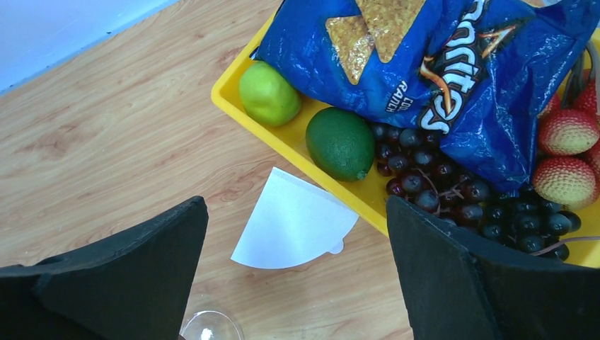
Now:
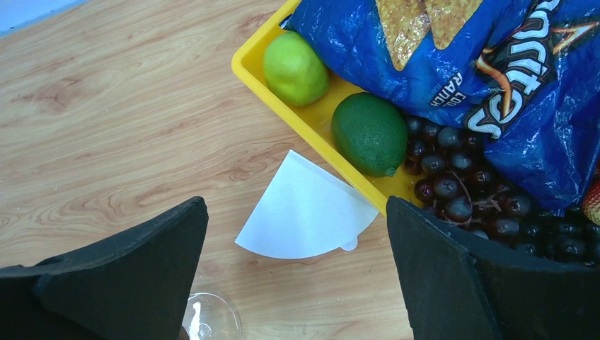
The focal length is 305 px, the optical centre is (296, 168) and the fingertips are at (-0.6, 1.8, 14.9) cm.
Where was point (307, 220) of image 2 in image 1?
[295, 230]
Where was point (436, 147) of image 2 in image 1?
[401, 148]
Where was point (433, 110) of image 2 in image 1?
[391, 115]
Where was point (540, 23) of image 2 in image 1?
[467, 32]
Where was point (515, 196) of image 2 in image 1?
[473, 183]
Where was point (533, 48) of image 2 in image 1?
[463, 53]
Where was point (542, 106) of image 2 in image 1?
[482, 101]
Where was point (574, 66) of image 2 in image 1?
[503, 64]
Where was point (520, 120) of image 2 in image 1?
[465, 115]
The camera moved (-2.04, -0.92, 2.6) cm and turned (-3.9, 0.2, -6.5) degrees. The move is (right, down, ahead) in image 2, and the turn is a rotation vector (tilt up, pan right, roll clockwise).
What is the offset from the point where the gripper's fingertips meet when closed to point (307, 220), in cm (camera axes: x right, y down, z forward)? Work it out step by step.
Same point in image 1: (295, 230)
Lens distortion: small
Without the rotation = (295, 230) rotated by (3.9, -0.2, 6.5) degrees = (288, 208)
Disparity in x = 288 - 307 = -19 px
Pixels from centre = 288 - 296 = -8 px
Depth = (focal length * move right - pixels from centre * move ahead) / disparity = (305 * (-2.04) - (-8) * 2.6) / (-19) = (-622.2 - (-20.8)) / (-19) = -601.4 / (-19) = 31.7 cm
Right of the camera = (x - centre x) * depth / focal length = (307 - 296) * 31.7 / 305 = 1.1 cm
Down from the camera = (y - centre y) * depth / focal length = (220 - 168) * 31.7 / 305 = 5.4 cm
From the fingertips = (right, down, depth) - fingertips = (1.1, 5.4, 31.7) - (-0.6, 1.8, 14.9) = (1.7, 3.6, 16.8) cm
Would closing now pinch that exact spot? no
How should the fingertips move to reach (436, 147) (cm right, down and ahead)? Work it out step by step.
Same point in image 1: (401, 148)
Lens distortion: small
Without the rotation = (401, 148) rotated by (3.9, -0.2, 6.5) degrees = (403, 139)
Disparity in x = 403 - 436 = -33 px
Pixels from centre = 403 - 296 = 107 px
Depth = (focal length * move right - pixels from centre * move ahead) / disparity = (305 * (-2.04) - 107 * 2.6) / (-33) = (-622.2 - 278.2) / (-33) = -900.4 / (-33) = 27.3 cm
Right of the camera = (x - centre x) * depth / focal length = (436 - 296) * 27.3 / 305 = 12.5 cm
Down from the camera = (y - centre y) * depth / focal length = (147 - 168) * 27.3 / 305 = -1.9 cm
From the fingertips = (right, down, depth) - fingertips = (12.5, -1.9, 27.3) - (-0.6, 1.8, 14.9) = (13.1, -3.7, 12.4) cm
Would closing now pinch that exact spot? no
